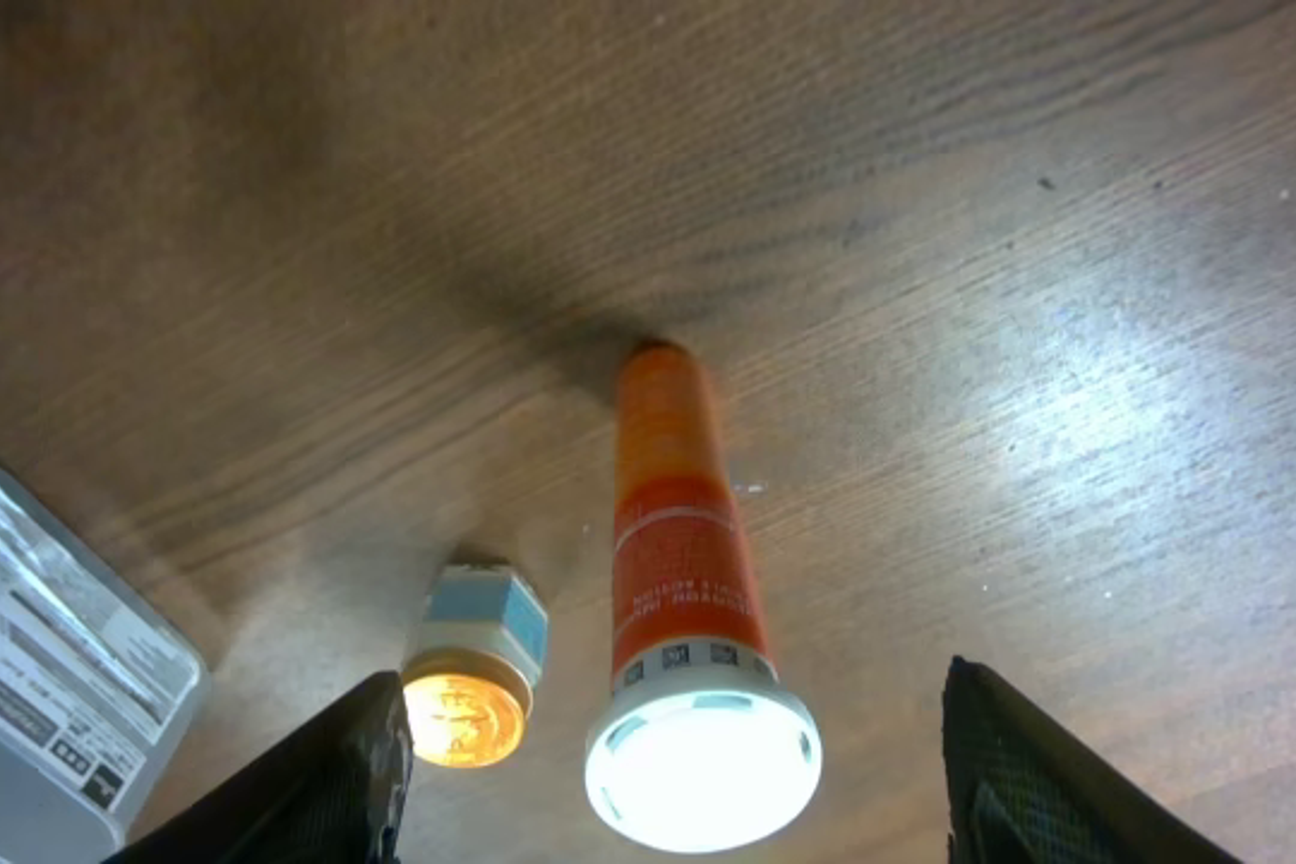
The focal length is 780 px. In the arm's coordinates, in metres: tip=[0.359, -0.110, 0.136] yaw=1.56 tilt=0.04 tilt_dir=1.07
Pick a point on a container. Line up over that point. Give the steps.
Container: at (704, 766)
Where the gripper would land: (632, 334)
Offset right in the image ≈ 0.009 m
Offset up in the image ≈ -0.020 m
Image right, in the arm's axes = (cos(yaw), sin(yaw)) = (cos(1.56), sin(1.56)) = (0.011, 1.000)
Image up, in the arm's axes = (-sin(yaw), cos(yaw)) = (-1.000, 0.011)
Move = offset right × image right + offset up × image up = 0.009 × (0.011, 1.000) + (-0.020) × (-1.000, 0.011) = (0.020, 0.009) m
Target = tip + move = (0.359, -0.110) + (0.020, 0.009) = (0.379, -0.101) m
Distance to move = √(0.020² + 0.009²) = 0.022 m
Already lined up (within 0.02 m)? 0.022 ≥ 0.02, so no
